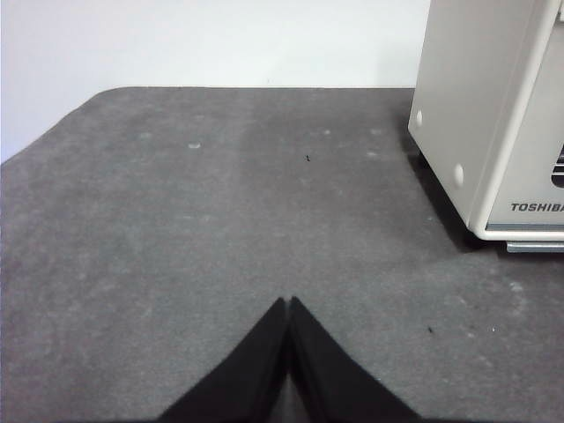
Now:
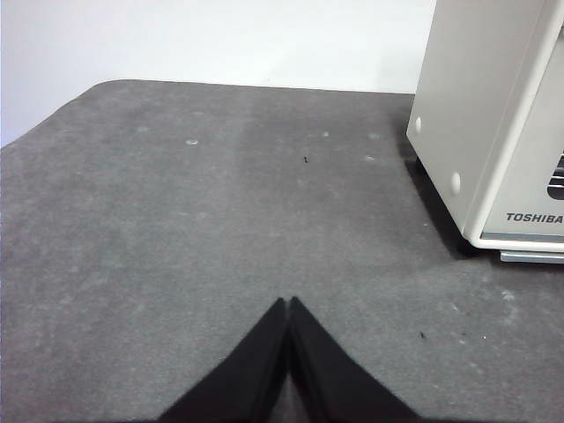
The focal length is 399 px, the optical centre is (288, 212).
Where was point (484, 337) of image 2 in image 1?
[492, 329]
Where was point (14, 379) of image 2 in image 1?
[26, 387]
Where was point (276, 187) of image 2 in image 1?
[279, 187]
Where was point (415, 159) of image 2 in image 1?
[418, 153]
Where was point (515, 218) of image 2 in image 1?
[520, 209]
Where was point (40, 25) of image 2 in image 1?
[40, 36]
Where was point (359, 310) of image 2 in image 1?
[366, 307]
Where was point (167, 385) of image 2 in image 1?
[177, 388]
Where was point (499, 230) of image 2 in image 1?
[504, 221]
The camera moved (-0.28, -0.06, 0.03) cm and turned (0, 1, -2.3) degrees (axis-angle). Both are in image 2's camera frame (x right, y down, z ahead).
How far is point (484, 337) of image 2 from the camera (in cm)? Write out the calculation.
In image 1: (492, 329)
Lens distortion: small
Corrected for the turn = (492, 329) rotated by (0, -1, 2.3) degrees = (478, 336)
Parallax in x = 478 − 484 = -6 px, too small to triangulate
Estimated depth ≈ 26.7 cm
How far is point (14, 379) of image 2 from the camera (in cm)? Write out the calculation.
In image 1: (26, 387)
Lens distortion: small
Corrected for the turn = (26, 387) rotated by (0, -1, 2.3) degrees = (9, 378)
Parallax in x = 9 − 14 = -5 px, too small to triangulate
Estimated depth ≈ 22.7 cm
